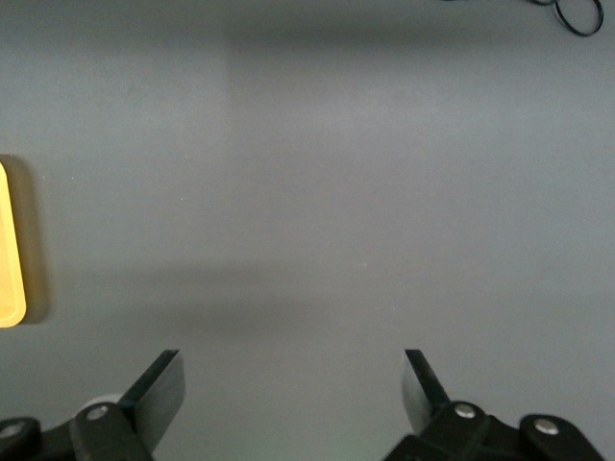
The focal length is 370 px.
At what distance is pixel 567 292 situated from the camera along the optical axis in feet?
1.903

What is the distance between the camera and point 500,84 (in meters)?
0.523

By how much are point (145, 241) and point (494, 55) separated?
57.4 cm

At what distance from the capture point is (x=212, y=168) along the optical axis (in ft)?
1.786

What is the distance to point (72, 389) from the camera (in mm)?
611

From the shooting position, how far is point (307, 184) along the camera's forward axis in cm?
54.9

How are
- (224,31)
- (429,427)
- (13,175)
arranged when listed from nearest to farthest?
(429,427), (224,31), (13,175)

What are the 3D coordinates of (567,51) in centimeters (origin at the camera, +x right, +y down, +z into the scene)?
(36.0, -25.3, 51.5)

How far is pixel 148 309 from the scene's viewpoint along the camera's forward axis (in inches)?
23.04

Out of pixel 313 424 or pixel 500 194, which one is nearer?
pixel 500 194

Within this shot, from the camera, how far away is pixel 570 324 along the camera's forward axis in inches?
23.22

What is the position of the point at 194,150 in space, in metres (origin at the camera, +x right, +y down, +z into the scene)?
(-0.168, -0.119, 0.540)

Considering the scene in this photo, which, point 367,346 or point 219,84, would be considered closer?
point 219,84

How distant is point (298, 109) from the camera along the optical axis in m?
0.529

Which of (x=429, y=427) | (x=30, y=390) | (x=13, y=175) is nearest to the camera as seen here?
(x=429, y=427)

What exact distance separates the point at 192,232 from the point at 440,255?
1.244ft

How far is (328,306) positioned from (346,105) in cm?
30.4

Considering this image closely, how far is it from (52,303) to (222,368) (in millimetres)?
288

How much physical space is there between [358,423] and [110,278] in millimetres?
467

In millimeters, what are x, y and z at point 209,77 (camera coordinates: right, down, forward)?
(-142, -218, 521)

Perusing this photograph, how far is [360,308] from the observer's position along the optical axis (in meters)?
0.585

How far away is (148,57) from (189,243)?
270 millimetres

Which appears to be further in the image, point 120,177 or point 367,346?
point 367,346
